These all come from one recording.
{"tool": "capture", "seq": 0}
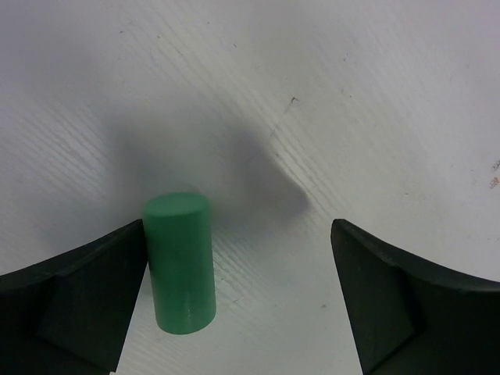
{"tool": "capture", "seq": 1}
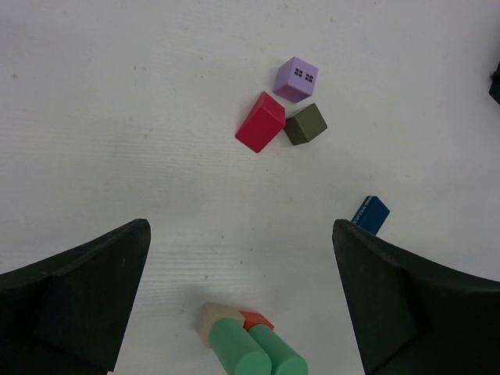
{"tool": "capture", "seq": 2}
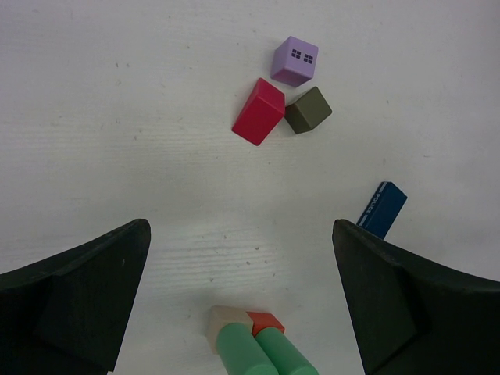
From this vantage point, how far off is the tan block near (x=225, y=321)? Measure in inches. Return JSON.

{"answer_in": 9.7}

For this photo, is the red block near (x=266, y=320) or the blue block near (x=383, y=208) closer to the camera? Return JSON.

{"answer": "red block"}

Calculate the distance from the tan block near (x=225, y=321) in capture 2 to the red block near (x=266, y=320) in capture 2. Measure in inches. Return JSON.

{"answer_in": 1.6}

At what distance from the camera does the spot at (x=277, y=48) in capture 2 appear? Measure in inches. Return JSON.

{"answer_in": 11.1}

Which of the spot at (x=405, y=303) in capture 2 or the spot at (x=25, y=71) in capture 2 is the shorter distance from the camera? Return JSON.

{"answer": "spot at (x=405, y=303) in capture 2"}

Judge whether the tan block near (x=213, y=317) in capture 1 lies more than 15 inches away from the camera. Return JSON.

{"answer": false}

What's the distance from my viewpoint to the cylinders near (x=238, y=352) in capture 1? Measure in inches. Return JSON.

{"answer_in": 8.1}

